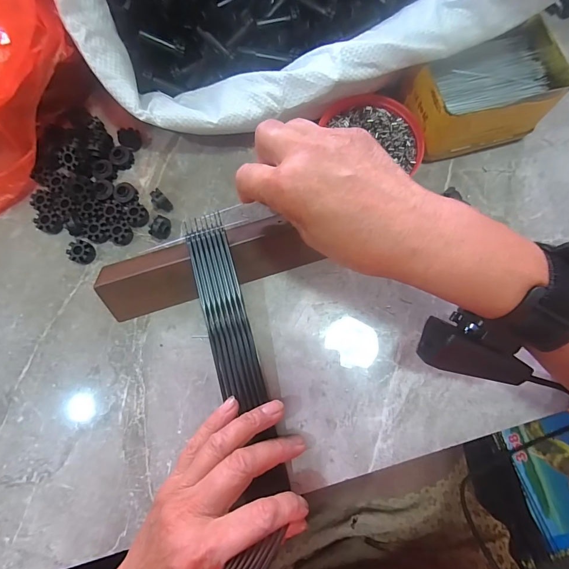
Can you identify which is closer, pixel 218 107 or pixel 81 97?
pixel 218 107

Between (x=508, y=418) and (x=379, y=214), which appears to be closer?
(x=379, y=214)

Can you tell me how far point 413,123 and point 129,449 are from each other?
0.358m

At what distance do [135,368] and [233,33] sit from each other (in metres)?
0.298

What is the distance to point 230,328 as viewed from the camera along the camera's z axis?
0.263 meters

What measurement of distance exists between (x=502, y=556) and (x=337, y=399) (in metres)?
0.315

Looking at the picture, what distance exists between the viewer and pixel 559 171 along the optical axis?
30.8cm

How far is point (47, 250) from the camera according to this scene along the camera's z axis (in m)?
0.298

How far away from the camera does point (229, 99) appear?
0.276 m

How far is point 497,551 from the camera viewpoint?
0.370 metres

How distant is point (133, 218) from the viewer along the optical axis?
0.293m

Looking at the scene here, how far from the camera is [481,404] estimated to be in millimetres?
263

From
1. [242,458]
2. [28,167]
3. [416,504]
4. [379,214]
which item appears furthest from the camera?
[416,504]

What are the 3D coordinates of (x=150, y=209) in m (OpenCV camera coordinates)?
(-0.119, -0.067, 0.308)

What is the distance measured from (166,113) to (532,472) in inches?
49.34

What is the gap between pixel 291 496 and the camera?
223 millimetres

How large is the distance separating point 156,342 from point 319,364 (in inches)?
5.30

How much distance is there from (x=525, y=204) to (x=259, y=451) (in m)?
0.306

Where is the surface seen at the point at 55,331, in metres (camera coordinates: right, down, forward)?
(-0.189, 0.039, 0.283)

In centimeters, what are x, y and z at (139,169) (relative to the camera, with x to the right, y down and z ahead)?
(-13.2, -10.4, 31.5)

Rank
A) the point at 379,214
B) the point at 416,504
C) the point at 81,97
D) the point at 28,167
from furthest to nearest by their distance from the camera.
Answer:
the point at 416,504 → the point at 81,97 → the point at 28,167 → the point at 379,214

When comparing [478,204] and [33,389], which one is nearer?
[33,389]

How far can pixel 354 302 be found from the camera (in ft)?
0.932
